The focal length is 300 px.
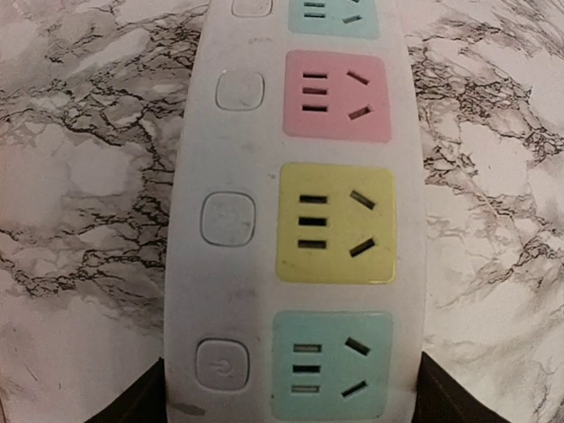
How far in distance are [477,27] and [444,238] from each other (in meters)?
0.162

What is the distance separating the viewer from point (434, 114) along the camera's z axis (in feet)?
0.449

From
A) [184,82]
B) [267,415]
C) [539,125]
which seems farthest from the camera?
[539,125]

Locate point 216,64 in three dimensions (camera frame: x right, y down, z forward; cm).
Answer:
(-2.2, -4.9, 9.2)

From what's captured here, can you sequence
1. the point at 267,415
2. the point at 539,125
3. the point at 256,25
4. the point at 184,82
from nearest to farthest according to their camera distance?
the point at 267,415 → the point at 256,25 → the point at 184,82 → the point at 539,125

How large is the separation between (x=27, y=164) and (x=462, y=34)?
26.2 centimetres

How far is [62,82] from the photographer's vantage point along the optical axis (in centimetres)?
11.7

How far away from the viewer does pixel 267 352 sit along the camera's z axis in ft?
0.246

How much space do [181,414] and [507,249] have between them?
0.164 meters

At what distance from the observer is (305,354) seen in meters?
0.075

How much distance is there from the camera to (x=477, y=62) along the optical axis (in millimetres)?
151

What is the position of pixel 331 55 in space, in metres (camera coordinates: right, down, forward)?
(0.016, -0.053, 0.093)

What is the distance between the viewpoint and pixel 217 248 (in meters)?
0.081

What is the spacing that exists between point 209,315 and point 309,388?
1.34 inches

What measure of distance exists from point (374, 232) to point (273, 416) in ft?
0.192

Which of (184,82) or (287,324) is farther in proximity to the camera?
(184,82)

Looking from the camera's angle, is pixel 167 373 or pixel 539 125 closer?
pixel 167 373

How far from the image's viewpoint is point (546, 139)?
150 mm

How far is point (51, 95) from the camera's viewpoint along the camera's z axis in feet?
0.376

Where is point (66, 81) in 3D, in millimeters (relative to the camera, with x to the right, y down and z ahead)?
(-108, -66, 117)

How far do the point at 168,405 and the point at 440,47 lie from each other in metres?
0.213

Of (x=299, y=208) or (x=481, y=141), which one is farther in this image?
(x=481, y=141)

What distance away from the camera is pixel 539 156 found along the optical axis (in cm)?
14.6
